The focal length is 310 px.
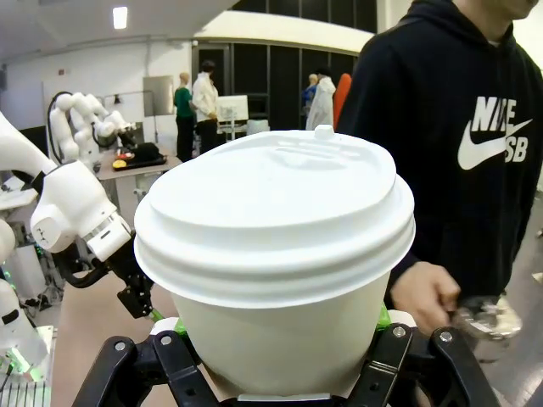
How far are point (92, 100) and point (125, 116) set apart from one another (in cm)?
391.0

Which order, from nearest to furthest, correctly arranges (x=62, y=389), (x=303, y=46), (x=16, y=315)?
(x=62, y=389), (x=16, y=315), (x=303, y=46)

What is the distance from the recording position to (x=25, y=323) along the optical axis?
593mm

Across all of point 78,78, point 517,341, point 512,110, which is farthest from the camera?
point 78,78

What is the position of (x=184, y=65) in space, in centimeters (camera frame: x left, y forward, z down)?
(180.0, 579.5, -299.2)

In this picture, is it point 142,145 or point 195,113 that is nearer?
point 142,145

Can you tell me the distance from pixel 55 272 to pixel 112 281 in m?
1.632

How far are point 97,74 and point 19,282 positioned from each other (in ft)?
16.047

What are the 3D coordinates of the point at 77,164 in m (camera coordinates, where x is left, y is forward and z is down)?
(0.330, 0.454, -0.078)

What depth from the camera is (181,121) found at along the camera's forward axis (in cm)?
440.5

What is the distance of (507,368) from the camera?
4.308 ft

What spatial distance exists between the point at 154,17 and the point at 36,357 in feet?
15.929

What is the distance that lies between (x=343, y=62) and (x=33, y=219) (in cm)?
736.8

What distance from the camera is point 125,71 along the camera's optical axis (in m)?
5.304

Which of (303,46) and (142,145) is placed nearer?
(142,145)

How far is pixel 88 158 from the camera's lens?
2.504m

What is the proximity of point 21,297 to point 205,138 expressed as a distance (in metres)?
3.193

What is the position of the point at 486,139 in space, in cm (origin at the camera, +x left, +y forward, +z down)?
(-32.4, 37.9, -10.6)

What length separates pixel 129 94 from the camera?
5.504m

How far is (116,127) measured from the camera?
1.980 m

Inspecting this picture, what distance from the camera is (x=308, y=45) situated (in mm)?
6179

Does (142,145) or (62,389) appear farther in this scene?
(142,145)

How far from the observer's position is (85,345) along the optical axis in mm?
563
